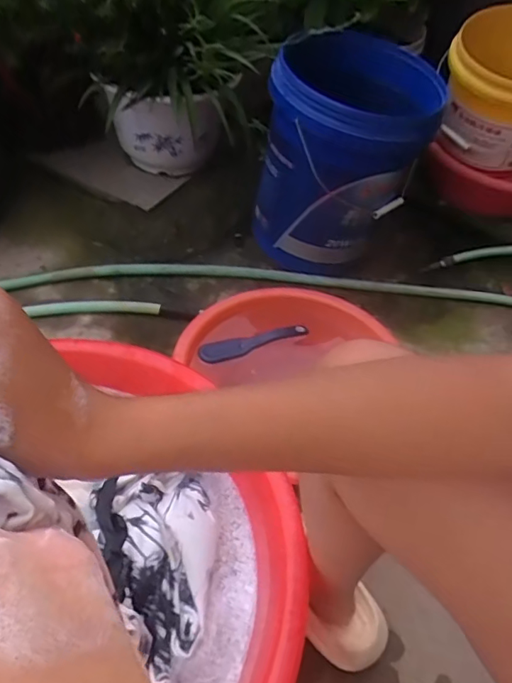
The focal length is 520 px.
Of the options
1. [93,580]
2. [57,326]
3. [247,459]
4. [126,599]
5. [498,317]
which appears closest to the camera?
[93,580]

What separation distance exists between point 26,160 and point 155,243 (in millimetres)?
400

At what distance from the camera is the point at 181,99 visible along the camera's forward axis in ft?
3.304

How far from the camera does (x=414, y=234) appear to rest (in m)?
1.136

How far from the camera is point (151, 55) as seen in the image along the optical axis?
1000 mm

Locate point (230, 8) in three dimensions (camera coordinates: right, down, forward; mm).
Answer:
(-50, -658, 1032)

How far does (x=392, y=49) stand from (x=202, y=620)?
1037 mm

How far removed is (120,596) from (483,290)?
0.919 metres

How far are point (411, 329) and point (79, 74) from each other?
0.889 meters

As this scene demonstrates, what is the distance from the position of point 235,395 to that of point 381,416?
0.073 metres

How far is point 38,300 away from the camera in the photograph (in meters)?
1.013

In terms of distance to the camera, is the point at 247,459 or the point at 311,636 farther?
the point at 311,636

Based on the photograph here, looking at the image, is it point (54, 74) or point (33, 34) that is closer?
point (33, 34)

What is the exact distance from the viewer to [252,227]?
111.9cm

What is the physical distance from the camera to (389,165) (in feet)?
2.913

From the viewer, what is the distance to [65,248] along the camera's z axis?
3.623 ft

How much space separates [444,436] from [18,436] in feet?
0.652

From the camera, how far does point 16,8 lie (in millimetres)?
879

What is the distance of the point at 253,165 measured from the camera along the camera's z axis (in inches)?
42.56

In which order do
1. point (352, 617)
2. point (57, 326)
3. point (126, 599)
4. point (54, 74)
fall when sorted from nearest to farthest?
1. point (126, 599)
2. point (352, 617)
3. point (57, 326)
4. point (54, 74)

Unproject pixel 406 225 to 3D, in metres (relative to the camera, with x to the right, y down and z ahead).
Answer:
(0.322, -0.248, 1.115)

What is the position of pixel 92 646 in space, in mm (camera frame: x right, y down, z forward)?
(-49, 92, 158)

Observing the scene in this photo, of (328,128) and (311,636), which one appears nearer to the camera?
(311,636)
